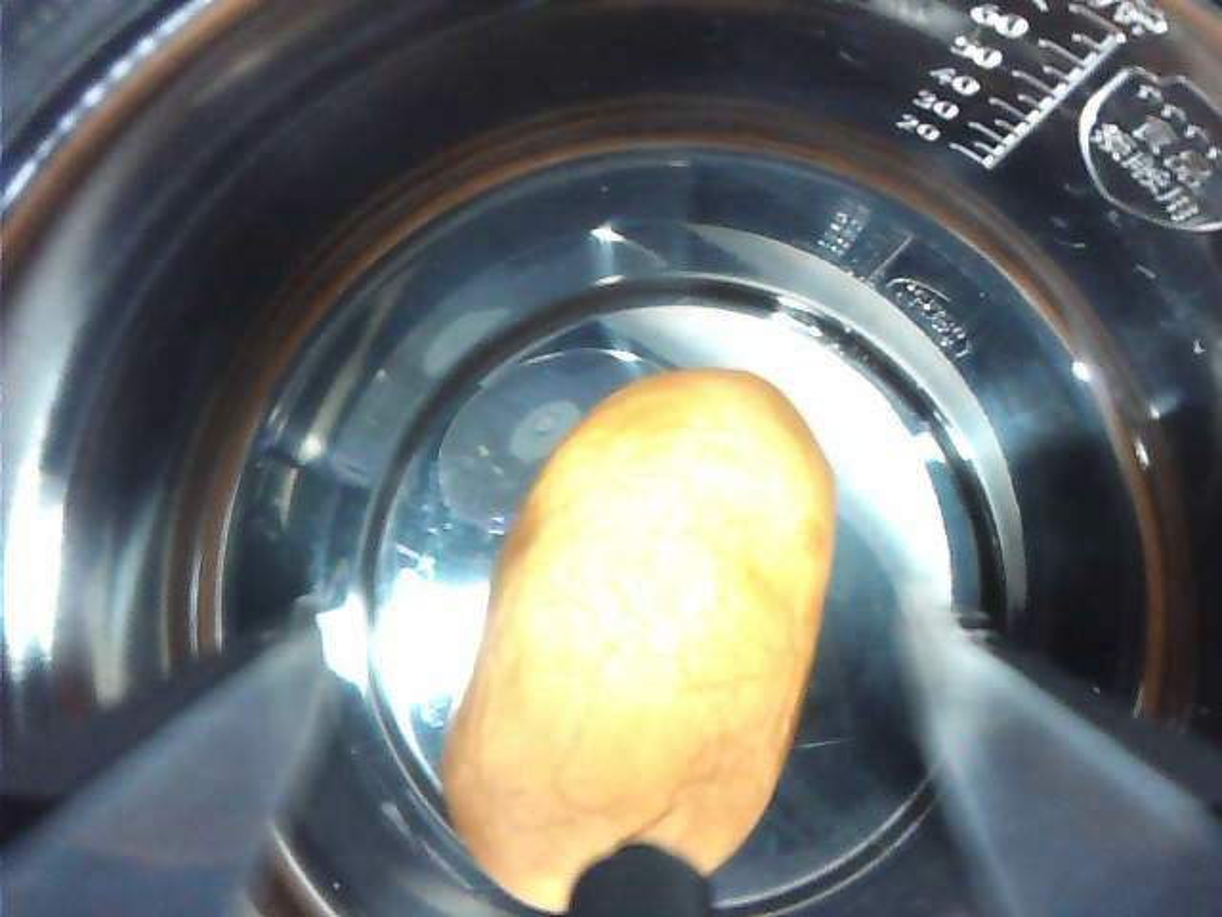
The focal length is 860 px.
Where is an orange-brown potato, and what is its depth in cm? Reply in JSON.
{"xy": [650, 648], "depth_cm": 11.6}
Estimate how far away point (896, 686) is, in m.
0.19
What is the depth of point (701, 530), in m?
0.12
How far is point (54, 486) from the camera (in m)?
0.12
